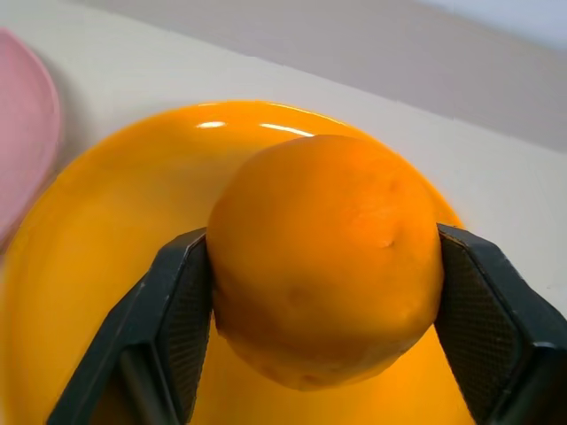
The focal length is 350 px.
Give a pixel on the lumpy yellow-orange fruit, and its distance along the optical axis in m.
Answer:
[327, 257], 0.070 m

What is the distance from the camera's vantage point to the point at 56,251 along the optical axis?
0.136 m

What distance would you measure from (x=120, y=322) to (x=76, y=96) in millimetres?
173

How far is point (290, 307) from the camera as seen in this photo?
7.1cm

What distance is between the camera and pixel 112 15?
0.250m

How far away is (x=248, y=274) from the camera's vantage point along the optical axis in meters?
0.073

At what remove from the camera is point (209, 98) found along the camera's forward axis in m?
0.222

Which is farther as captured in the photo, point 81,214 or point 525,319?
point 81,214

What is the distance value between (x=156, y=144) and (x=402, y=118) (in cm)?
17.7

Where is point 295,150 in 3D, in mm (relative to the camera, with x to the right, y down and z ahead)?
(4, -15, 84)

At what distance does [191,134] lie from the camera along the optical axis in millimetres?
190

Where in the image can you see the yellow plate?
[107, 230]

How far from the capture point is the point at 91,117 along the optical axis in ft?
0.604

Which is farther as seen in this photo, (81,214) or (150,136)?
(150,136)

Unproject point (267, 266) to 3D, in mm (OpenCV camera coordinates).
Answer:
(-2, 11, 72)

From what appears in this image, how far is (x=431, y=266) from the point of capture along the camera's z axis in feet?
0.254

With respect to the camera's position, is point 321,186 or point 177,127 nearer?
point 321,186

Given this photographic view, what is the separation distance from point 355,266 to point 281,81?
8.28 inches
